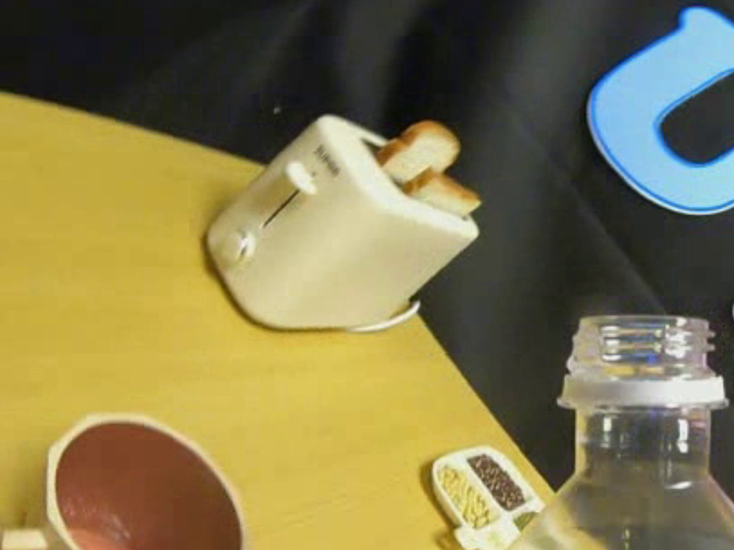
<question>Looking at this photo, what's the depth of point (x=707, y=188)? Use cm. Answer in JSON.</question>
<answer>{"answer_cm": 67.9}</answer>
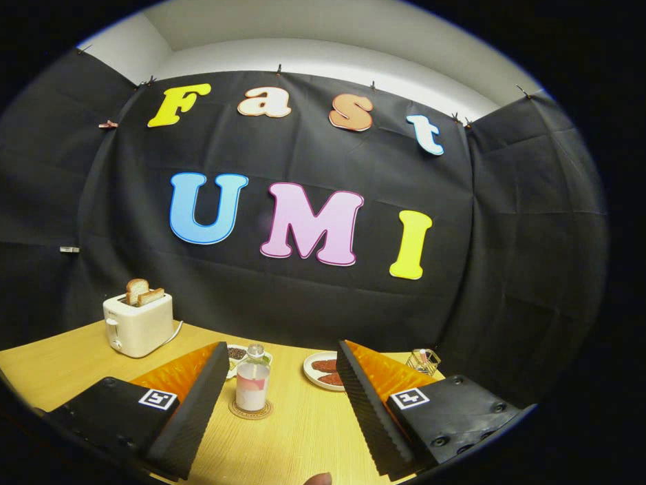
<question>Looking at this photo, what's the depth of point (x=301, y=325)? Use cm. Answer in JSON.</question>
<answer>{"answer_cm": 77.8}</answer>
